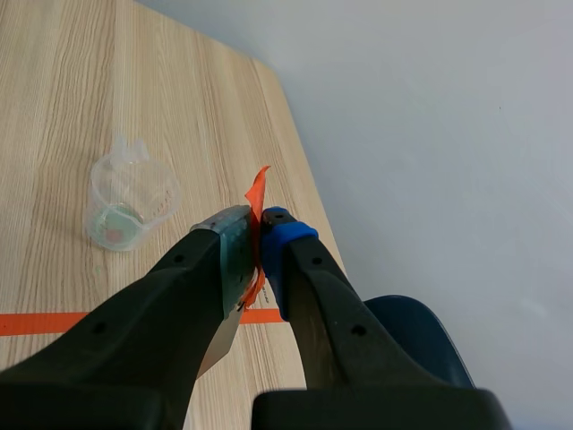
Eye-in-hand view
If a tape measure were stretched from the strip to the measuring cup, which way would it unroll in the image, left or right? right
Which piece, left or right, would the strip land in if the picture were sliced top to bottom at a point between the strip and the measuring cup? left
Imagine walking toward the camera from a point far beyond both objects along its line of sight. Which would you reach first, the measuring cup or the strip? the measuring cup
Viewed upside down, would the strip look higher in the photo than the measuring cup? yes
